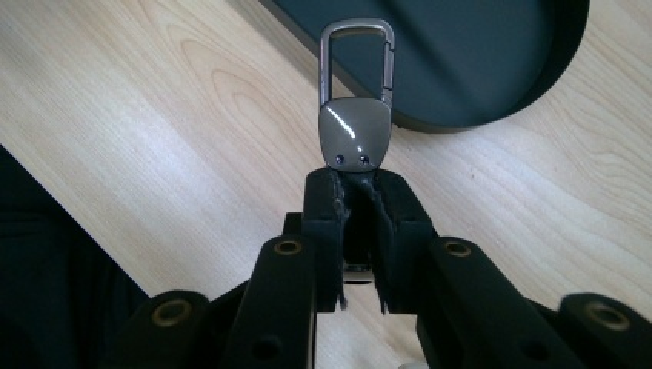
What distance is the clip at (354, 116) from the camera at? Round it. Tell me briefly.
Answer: The depth of the clip at (354, 116) is 8 cm.
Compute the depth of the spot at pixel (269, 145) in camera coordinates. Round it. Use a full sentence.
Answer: The camera depth at the spot at pixel (269, 145) is 22 cm.
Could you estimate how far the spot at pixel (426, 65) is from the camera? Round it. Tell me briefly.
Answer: The spot at pixel (426, 65) sits 22 cm from the camera.
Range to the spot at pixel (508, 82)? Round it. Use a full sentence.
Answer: In this image, the depth of the spot at pixel (508, 82) is roughly 22 cm.
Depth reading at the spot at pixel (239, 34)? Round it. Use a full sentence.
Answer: Seen from the camera, the spot at pixel (239, 34) lies at a depth of 23 cm.
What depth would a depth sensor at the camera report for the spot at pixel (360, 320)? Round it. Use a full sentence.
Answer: The picture puts the spot at pixel (360, 320) at a depth of 22 cm.
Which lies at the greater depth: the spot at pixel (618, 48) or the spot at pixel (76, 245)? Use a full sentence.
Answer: In terms of distance to the camera, between the spot at pixel (618, 48) and the spot at pixel (76, 245) the larger belongs to the spot at pixel (76, 245).
